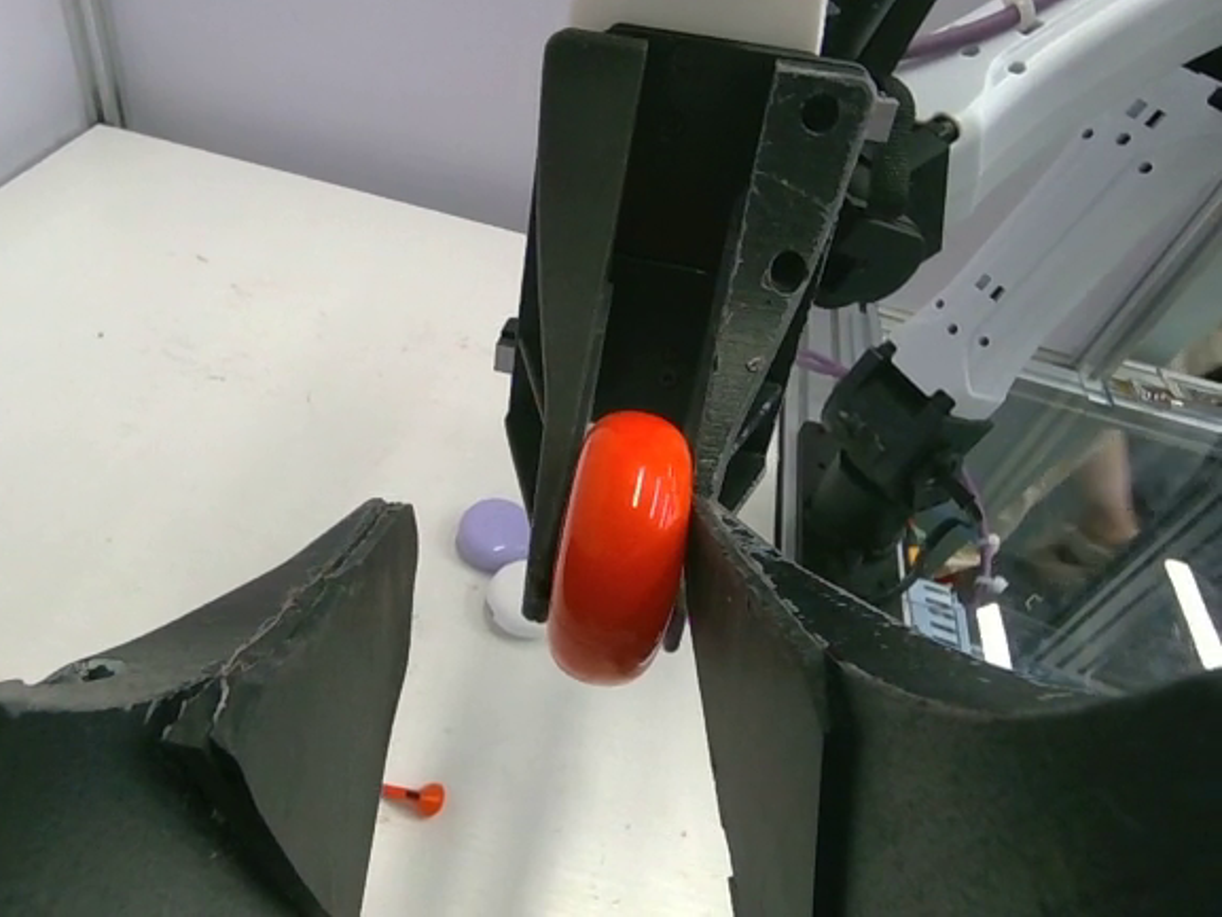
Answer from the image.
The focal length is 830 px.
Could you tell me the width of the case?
Something like 0.020 m.
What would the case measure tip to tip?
0.047 m end to end.
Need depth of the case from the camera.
I'd say 0.129 m.
